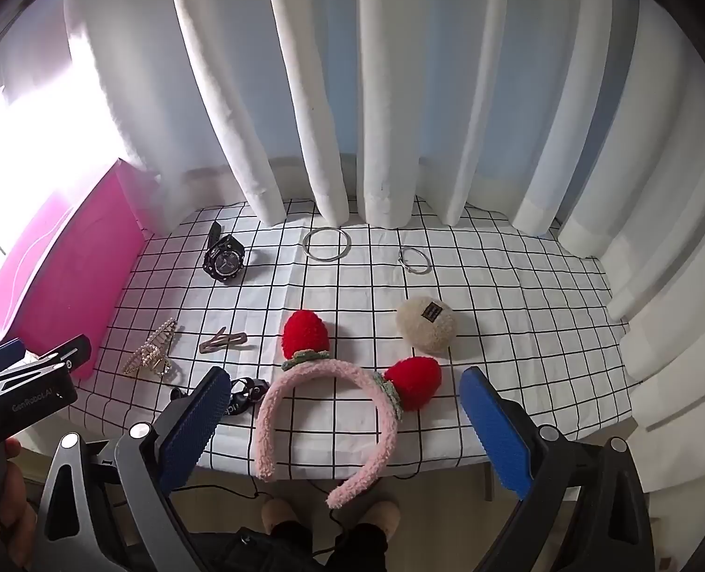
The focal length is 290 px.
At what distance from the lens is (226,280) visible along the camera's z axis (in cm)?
40.6

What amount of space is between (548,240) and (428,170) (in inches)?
10.84

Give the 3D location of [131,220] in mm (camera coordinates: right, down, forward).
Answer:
(-404, -125, 404)

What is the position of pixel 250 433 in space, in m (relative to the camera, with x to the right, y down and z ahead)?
(-0.113, 0.164, 0.278)

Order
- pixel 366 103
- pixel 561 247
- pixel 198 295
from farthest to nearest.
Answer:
pixel 561 247 > pixel 198 295 > pixel 366 103

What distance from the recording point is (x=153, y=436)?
0.198ft

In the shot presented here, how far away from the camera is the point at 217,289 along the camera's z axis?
15.53 inches

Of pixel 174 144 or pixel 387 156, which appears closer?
pixel 387 156

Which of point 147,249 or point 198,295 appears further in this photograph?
point 147,249

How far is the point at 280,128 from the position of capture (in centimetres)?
40.4

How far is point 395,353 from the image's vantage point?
34.1 centimetres

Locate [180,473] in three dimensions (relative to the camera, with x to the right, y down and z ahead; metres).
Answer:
(-0.051, 0.056, 0.061)

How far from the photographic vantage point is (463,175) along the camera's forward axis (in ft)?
1.262

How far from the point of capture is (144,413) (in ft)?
0.915

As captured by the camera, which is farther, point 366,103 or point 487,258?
point 487,258

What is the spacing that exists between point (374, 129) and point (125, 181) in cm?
42.7

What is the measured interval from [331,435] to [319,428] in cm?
1.5

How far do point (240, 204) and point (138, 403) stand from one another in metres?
0.399

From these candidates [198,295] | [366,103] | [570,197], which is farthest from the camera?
[570,197]

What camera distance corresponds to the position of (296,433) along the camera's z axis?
0.925 ft

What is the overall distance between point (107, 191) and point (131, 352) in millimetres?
265

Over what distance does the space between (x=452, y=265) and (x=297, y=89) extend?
328 millimetres

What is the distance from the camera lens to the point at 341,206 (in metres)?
0.443
